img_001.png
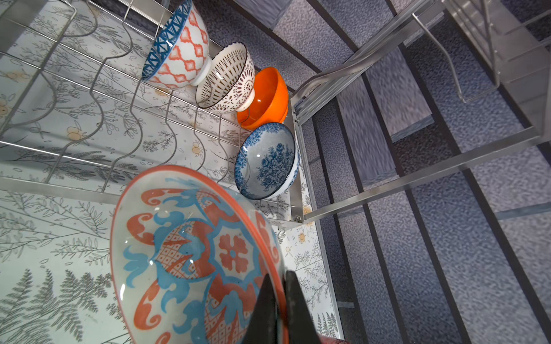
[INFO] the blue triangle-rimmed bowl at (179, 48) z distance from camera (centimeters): 22.8
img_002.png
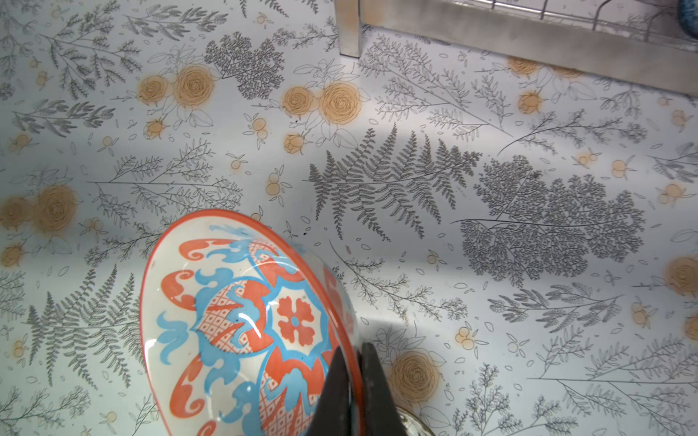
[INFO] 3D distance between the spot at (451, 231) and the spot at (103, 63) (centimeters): 38.0
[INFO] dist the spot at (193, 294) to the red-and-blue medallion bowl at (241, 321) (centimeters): 2.9
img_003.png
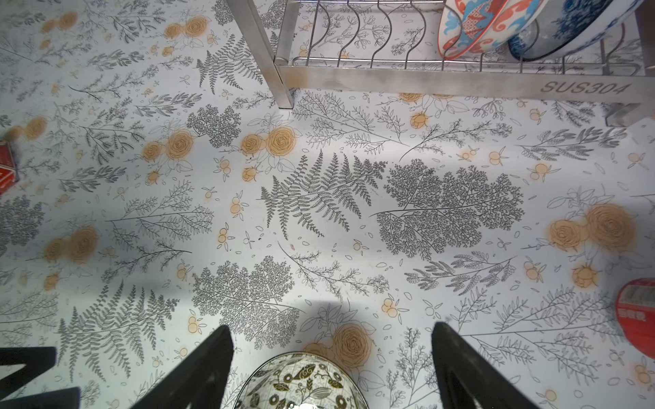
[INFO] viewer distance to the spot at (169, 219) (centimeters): 29.7
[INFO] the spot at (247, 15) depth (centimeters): 19.8
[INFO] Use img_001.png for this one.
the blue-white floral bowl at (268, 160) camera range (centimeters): 34.5
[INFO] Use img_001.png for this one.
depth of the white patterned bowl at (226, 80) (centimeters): 35.2
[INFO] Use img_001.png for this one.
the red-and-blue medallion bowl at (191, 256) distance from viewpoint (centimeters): 13.8
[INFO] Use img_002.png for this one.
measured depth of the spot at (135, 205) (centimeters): 23.3
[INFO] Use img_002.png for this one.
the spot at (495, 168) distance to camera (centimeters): 22.2
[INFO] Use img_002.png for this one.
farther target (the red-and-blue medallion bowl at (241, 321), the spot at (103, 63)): spot at (103, 63)
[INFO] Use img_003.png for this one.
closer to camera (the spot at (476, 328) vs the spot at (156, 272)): spot at (476, 328)
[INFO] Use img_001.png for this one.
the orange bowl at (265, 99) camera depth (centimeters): 37.5
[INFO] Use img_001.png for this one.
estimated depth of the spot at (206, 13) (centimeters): 36.6
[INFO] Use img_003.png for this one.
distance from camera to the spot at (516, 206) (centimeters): 24.7
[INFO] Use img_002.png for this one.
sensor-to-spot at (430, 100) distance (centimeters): 23.1
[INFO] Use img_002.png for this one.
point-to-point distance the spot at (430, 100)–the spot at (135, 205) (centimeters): 29.7
